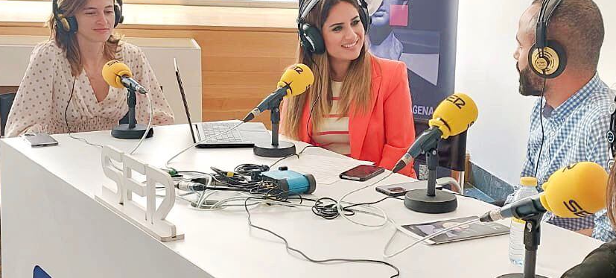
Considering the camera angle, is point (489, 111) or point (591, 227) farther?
point (489, 111)

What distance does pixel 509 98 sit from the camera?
4249 mm

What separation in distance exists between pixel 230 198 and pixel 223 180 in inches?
4.3

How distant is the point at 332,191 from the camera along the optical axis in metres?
2.08

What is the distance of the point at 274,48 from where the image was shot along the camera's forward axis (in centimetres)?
458

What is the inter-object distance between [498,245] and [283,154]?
0.96 metres

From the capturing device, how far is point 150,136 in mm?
2741

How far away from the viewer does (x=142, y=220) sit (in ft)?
5.86

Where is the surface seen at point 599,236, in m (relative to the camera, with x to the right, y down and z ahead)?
(0.72, 0.24, 1.97)

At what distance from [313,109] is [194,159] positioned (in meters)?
0.53

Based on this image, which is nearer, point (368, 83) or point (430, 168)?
point (430, 168)

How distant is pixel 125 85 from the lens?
8.72 feet

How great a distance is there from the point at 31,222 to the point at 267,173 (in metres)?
0.73

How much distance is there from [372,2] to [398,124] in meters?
1.21

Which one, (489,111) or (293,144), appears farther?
(489,111)

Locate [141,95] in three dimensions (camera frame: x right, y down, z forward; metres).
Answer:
(-0.60, -0.16, 3.09)

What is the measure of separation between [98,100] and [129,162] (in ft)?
4.26

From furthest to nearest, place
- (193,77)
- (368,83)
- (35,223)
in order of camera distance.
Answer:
(193,77)
(368,83)
(35,223)

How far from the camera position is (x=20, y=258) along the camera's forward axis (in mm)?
2468

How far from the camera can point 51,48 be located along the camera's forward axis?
9.80ft

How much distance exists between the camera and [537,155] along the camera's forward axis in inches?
92.2

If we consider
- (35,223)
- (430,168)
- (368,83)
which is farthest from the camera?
(368,83)

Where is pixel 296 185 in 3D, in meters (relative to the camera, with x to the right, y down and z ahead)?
(-0.03, 0.11, 2.01)
